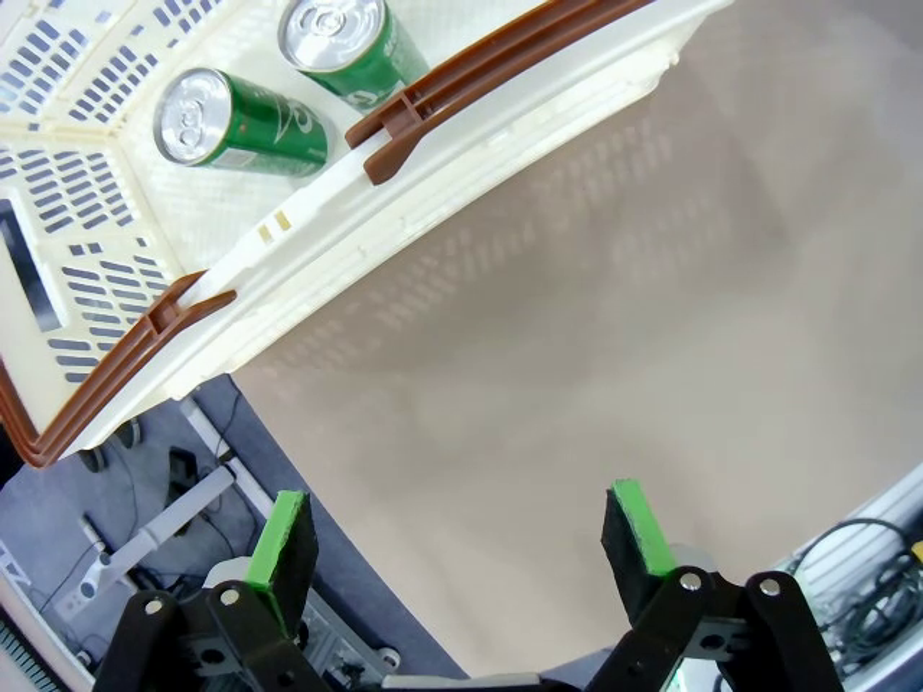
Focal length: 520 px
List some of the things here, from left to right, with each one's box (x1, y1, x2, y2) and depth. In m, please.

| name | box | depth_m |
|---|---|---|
| white plastic basket | [0, 0, 730, 453] | 0.317 |
| green soda can | [153, 68, 329, 176] | 0.215 |
| green soda can | [278, 0, 428, 112] | 0.194 |

